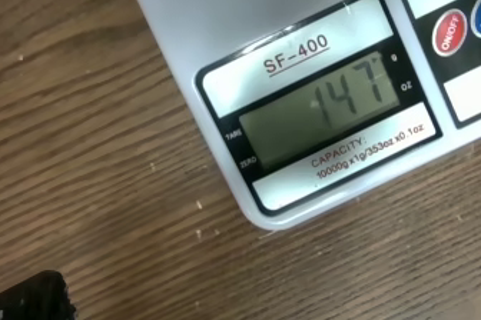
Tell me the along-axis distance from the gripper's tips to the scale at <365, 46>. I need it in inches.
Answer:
3.2 inches
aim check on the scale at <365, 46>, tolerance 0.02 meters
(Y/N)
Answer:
N
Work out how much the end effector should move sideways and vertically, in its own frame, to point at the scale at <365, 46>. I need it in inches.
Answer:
0.9 inches to the right / 1.2 inches up
